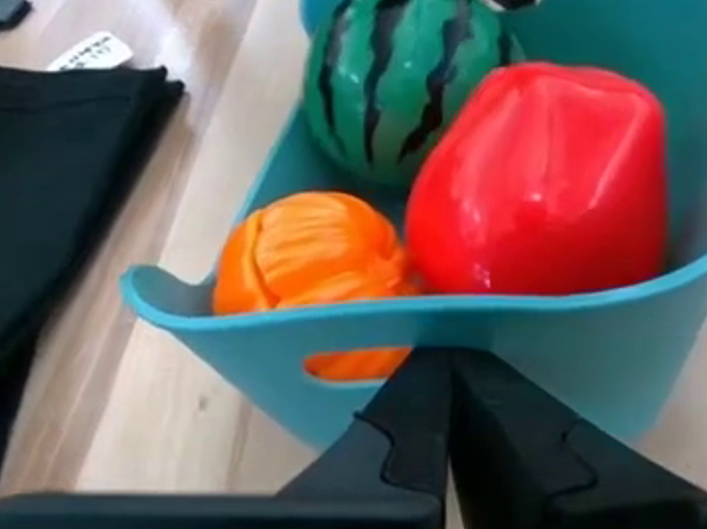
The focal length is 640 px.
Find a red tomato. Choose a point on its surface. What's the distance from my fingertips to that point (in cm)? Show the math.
Where the fingertips would meet: pixel (444, 359), depth ≈ 10.9 cm
Red tomato: pixel (534, 212), depth ≈ 11.2 cm
Forward = object depth - fingertip depth = 11.2 - 10.9 = 0.3 cm
Right of the fingertips ≈ 1.6 cm
Down from the fingertips ≈ -2.5 cm
Distance = sqrt(forward^2 + right^2 + down^2) = sqrt(0.3^2 + 1.6^2 + (-2.5)^2) = 3.0 cm
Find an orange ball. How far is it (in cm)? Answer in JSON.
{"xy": [311, 255], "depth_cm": 12.6}
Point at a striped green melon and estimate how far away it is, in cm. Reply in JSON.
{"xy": [411, 40], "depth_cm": 16.0}
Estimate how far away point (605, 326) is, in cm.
9.4
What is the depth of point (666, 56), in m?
0.163
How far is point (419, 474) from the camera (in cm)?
6.0
